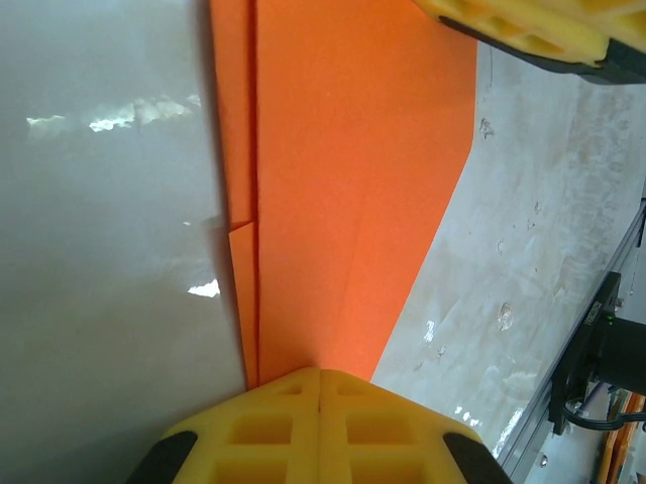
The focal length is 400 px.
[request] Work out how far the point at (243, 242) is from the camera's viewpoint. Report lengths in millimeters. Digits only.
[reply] 72
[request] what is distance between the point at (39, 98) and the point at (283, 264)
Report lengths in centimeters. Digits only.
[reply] 4.7
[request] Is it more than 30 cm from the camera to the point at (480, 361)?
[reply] no
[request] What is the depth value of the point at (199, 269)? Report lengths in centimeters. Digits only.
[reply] 6.8
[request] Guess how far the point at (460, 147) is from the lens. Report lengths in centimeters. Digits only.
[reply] 12.5
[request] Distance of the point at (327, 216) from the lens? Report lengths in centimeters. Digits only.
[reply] 8.6
